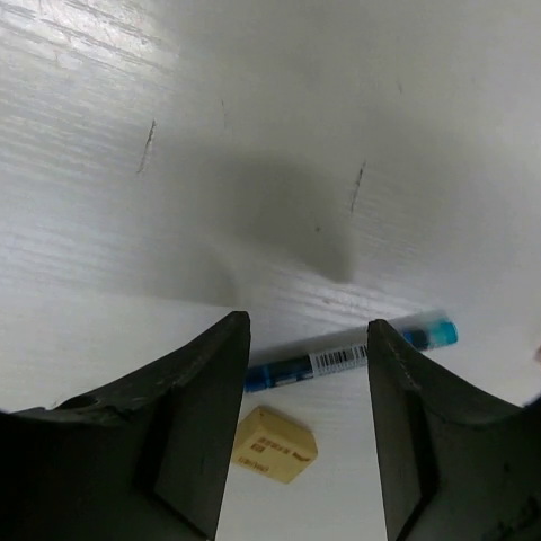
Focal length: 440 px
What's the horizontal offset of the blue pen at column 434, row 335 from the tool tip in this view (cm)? right 5.1 centimeters
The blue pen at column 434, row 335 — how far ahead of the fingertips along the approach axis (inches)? about 0.5 inches
